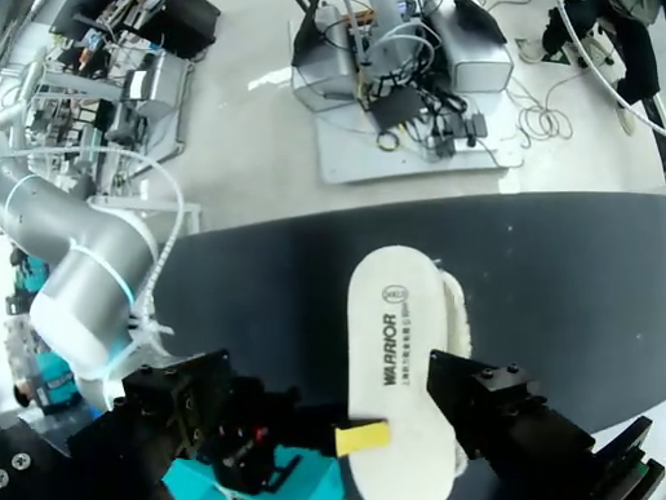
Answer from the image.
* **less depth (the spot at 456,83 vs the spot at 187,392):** The spot at 187,392.
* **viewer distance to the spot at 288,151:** 120.1 cm.
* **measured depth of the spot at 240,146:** 130.0 cm.
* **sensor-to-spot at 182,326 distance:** 48.2 cm.
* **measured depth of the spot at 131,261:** 22.5 cm.
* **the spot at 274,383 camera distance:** 40.8 cm.
